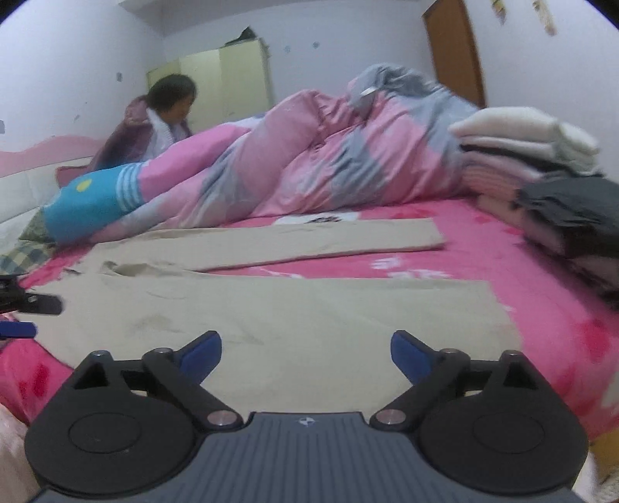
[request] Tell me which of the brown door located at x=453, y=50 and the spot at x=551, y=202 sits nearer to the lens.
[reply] The spot at x=551, y=202
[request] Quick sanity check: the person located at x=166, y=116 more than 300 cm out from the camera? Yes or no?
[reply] No
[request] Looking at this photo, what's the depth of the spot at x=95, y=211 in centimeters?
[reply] 67.4 cm
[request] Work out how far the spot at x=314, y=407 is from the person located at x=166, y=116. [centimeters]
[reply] 130.0 cm
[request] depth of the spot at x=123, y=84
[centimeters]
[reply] 154.0 cm
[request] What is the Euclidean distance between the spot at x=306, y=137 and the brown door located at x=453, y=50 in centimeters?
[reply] 204.1 cm
